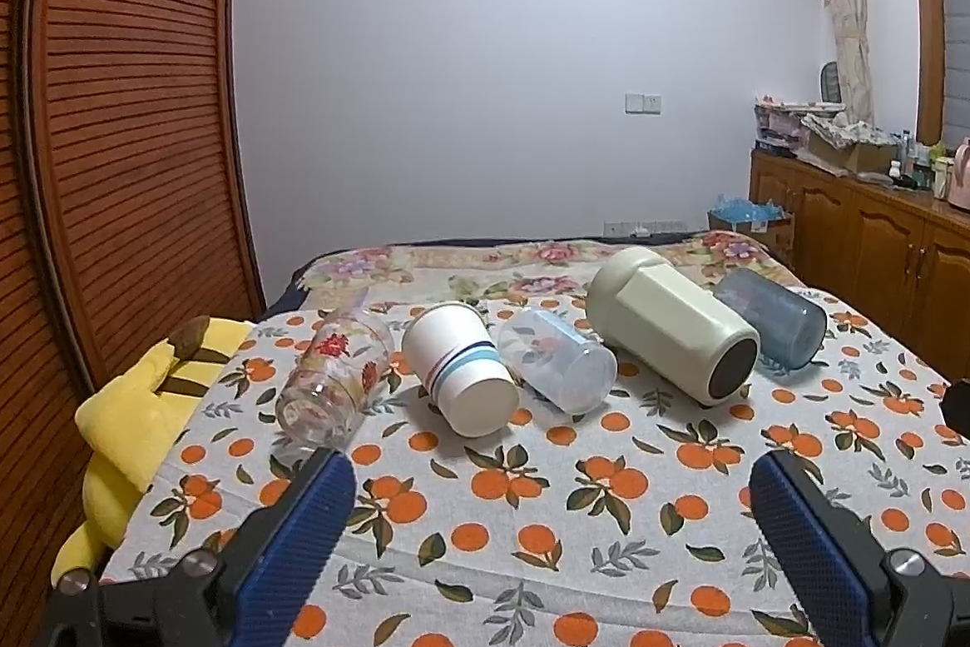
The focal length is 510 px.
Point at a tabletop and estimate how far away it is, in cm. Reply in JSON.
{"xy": [559, 592], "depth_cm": 22.9}
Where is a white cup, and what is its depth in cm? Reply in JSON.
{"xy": [463, 375], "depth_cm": 32.6}
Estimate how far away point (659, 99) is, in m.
2.229
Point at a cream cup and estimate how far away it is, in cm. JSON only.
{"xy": [675, 330], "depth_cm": 37.3}
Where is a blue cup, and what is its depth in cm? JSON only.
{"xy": [775, 321], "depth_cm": 41.8}
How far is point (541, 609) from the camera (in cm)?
22.0
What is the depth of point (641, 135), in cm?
229.4
